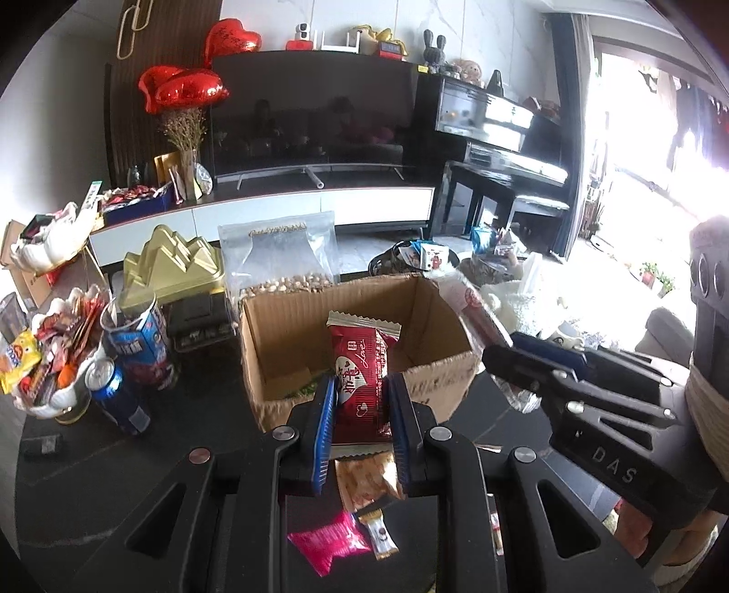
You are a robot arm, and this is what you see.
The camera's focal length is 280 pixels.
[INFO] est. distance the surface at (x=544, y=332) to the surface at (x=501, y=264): 0.186 m
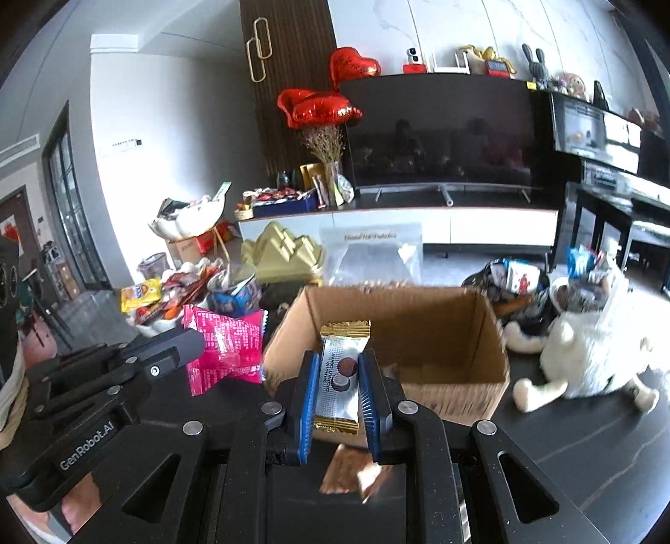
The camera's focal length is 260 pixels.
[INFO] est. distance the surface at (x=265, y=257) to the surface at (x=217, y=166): 2.841 m
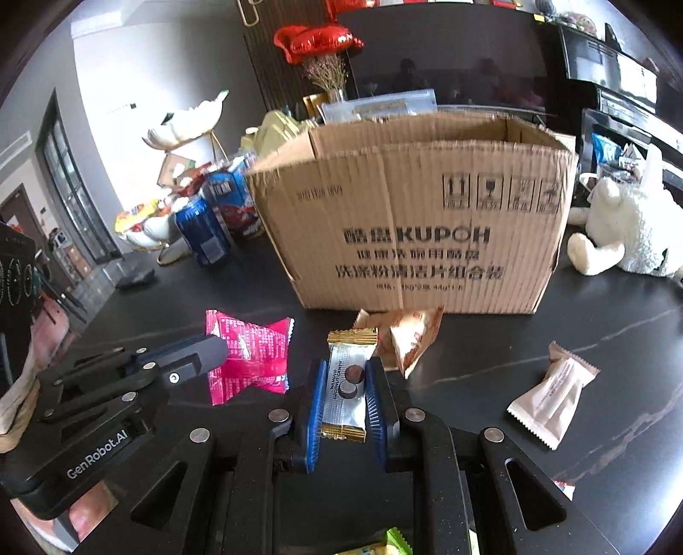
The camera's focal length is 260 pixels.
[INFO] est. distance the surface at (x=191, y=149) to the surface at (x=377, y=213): 2.812 m
